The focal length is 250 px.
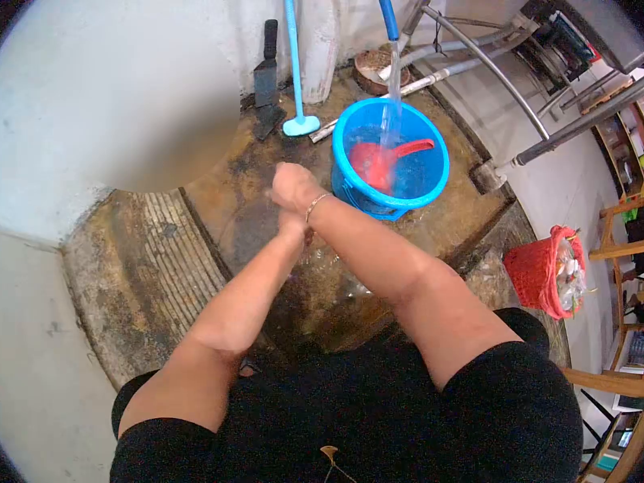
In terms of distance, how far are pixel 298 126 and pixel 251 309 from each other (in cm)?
55.6

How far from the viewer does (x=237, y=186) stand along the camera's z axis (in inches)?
27.03

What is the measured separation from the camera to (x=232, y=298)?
0.299 metres

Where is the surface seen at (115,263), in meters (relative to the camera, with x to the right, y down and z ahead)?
(-0.613, 0.060, 0.543)

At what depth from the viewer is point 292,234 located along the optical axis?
0.382 meters

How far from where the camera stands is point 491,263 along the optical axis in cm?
56.0

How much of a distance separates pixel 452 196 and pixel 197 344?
2.750 feet

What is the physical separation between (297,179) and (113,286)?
2.079ft

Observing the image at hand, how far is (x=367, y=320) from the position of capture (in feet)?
2.156

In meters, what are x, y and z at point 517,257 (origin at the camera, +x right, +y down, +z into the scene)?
(0.618, 0.045, 0.605)

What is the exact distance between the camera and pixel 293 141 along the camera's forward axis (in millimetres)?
706

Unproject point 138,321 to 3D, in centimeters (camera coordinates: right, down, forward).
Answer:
(-51.5, 22.1, 52.8)

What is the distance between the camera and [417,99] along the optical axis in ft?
2.576

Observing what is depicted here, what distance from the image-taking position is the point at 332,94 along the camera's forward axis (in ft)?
2.425

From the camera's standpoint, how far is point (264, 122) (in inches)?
27.56

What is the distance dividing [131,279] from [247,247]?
1.203 feet

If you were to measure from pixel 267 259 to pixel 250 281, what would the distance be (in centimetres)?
4.3

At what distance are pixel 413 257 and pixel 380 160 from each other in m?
0.372
